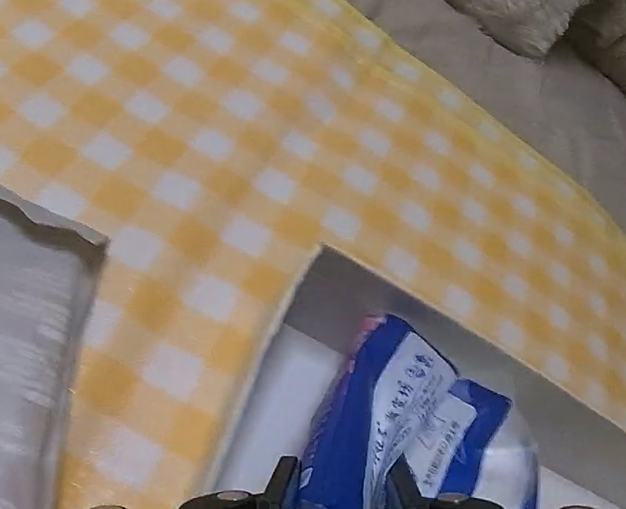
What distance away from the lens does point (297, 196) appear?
0.968 ft

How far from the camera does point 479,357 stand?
0.762ft

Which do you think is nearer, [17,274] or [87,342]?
[17,274]

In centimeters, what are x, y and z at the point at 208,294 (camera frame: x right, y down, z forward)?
(-4.4, 1.6, 23.9)

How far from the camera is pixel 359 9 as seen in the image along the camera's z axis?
44.2 centimetres

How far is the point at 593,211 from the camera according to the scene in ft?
1.471

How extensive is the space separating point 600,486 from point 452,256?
15.7cm

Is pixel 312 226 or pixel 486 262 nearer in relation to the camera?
pixel 312 226

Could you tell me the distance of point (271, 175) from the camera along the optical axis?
0.295 meters

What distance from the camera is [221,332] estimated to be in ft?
0.761

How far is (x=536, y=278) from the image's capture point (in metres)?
0.359

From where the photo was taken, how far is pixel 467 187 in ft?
1.222

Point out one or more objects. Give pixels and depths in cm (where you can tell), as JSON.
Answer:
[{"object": "white tray", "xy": [295, 330]}, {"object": "yellow checked cloth", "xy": [74, 43], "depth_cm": 27.6}]

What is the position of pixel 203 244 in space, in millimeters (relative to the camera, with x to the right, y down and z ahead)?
(-48, -5, 252)

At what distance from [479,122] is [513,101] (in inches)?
3.26

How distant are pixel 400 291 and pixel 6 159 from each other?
0.575 feet

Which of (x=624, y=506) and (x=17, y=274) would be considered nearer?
(x=17, y=274)

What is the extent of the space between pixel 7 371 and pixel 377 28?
378 mm
